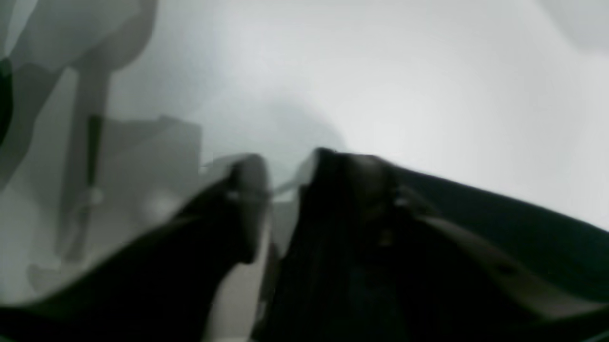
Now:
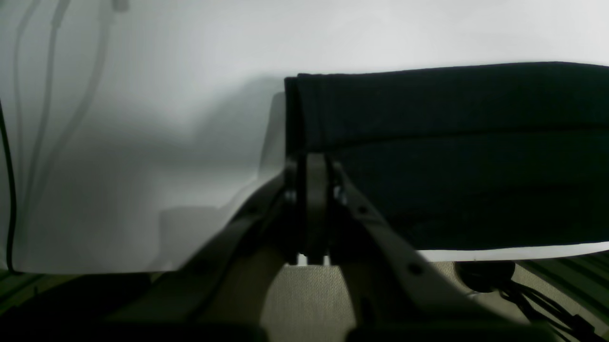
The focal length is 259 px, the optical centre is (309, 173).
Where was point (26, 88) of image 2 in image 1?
out of view
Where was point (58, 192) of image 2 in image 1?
out of view
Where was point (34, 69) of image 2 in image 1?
out of view
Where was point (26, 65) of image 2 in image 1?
out of view
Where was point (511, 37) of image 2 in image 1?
out of view
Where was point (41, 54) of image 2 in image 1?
out of view
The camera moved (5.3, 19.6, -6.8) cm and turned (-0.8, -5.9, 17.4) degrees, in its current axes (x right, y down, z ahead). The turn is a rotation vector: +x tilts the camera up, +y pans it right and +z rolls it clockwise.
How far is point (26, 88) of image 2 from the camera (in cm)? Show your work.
Match in image 1: out of view, so can't triangulate
Depth ≈ 21.7 cm
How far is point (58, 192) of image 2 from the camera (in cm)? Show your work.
Match in image 1: out of view, so can't triangulate
Depth ≈ 23.0 cm
